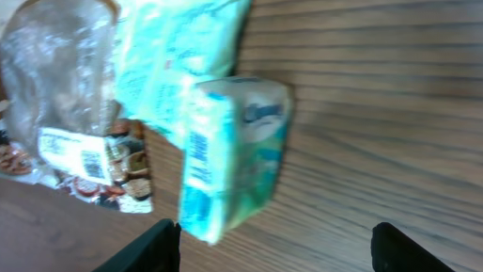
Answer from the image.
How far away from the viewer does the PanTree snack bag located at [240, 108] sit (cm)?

12.6 cm

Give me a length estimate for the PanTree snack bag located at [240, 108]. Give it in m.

0.074 m

